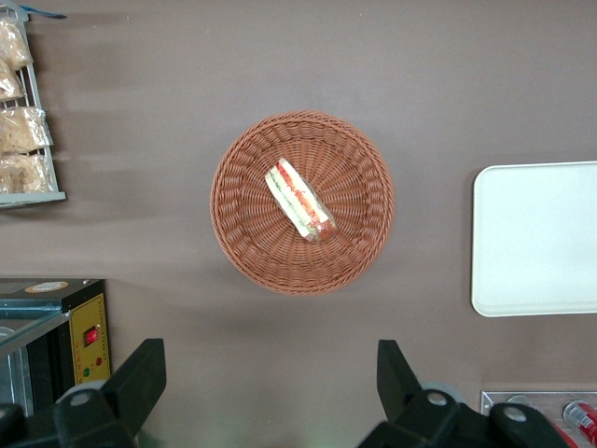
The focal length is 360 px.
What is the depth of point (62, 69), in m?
0.612
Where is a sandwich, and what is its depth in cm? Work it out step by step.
Pixel: (298, 198)
Edge pixels: (285, 212), (313, 191)
Apparent size = √((313 - 285)² + (212 - 191)²) = 35 px
True size ≈ 5.2 cm
Depth = focal length · true size / apparent size = 360 · 5.2 / 35 = 53.5 cm
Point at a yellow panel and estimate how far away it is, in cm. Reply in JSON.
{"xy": [83, 336], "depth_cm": 58.9}
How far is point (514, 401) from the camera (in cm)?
66.4
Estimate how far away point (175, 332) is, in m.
0.670
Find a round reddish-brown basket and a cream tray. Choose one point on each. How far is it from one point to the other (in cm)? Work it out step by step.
Round reddish-brown basket: at (234, 234), depth ≈ 60.9 cm
Cream tray: at (537, 238), depth ≈ 62.5 cm
Difference in the image plane ≈ 52.3 cm
Depth difference = 62.5 - 60.9 = 1.6 cm
Distance = √(difference in the image plane² + depth difference²) = √(52.3² + 1.6²) = 52.3 cm
